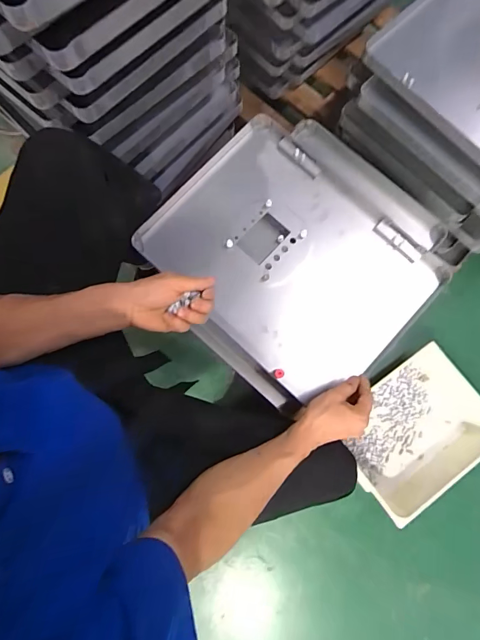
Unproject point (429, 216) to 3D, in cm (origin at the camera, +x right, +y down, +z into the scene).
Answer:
(36.1, -19.6, 71.5)

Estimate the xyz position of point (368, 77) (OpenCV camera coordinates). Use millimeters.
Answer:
(265, -502, 778)

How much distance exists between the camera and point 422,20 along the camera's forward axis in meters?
0.78

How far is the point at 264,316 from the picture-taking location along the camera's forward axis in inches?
25.82

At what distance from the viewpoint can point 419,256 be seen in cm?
67.7

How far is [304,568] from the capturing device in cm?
92.3

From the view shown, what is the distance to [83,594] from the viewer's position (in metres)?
0.26

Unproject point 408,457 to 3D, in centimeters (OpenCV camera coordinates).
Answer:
(44.1, 36.0, 98.6)

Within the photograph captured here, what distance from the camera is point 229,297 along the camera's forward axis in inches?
26.14

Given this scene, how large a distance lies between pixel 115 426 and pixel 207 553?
190 mm

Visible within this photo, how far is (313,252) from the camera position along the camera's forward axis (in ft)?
2.24

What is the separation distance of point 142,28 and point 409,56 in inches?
21.82

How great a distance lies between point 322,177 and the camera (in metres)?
0.69

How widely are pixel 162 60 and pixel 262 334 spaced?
49.5 centimetres

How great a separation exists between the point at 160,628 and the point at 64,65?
636 millimetres

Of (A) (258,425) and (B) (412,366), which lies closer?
(A) (258,425)

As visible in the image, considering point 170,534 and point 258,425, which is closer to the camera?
point 170,534

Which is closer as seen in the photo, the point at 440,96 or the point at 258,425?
the point at 258,425

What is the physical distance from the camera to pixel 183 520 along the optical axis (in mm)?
443

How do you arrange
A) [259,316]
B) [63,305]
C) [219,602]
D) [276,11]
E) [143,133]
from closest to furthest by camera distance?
[63,305] → [259,316] → [143,133] → [276,11] → [219,602]

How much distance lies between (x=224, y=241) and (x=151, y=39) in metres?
0.33

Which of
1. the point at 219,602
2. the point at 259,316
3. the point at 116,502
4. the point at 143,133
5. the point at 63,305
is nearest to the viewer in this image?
the point at 116,502

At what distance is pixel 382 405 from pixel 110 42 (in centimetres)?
96.9
